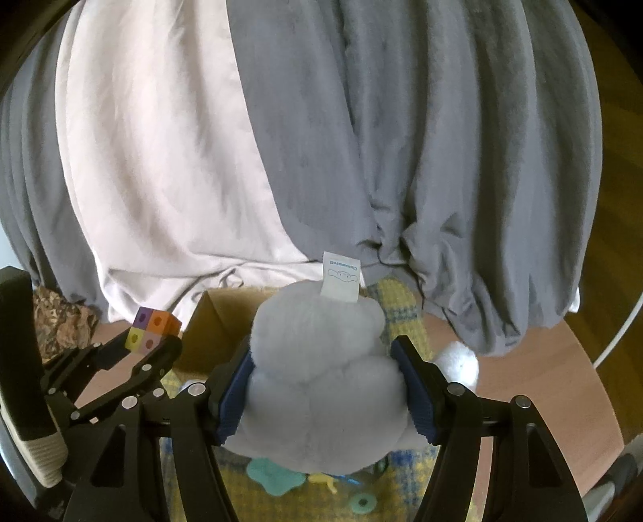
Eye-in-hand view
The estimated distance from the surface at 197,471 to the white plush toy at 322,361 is 57 millimeters.
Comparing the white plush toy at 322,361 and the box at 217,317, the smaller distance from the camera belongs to the white plush toy.
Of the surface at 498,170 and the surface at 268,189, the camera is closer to the surface at 498,170.
